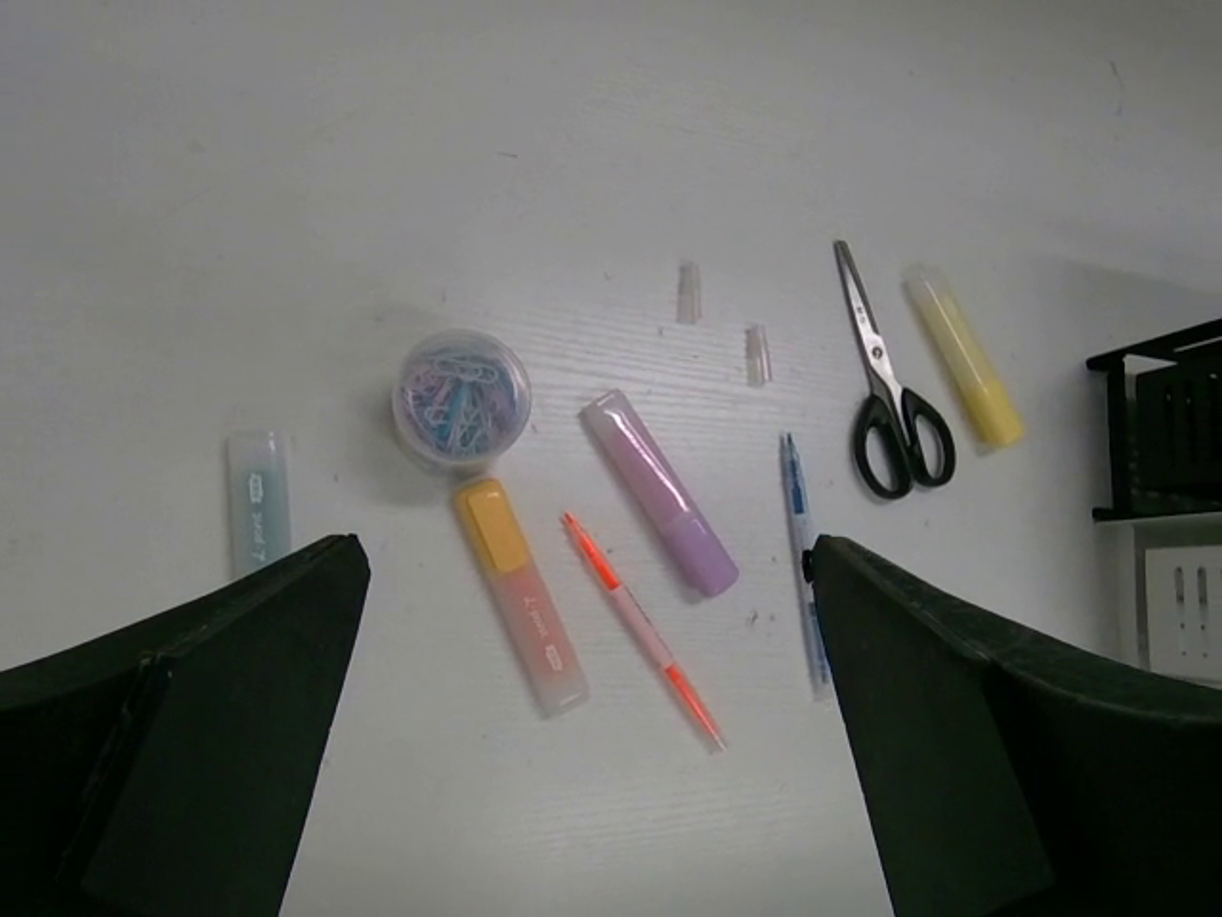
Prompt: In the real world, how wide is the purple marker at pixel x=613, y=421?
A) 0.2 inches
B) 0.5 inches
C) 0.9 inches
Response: C) 0.9 inches

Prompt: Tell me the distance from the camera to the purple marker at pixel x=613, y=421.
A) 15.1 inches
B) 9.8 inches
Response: A) 15.1 inches

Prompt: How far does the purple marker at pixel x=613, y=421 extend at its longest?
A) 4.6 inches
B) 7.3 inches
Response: A) 4.6 inches

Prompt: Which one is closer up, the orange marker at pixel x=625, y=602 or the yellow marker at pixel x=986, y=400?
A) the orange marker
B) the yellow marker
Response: A) the orange marker

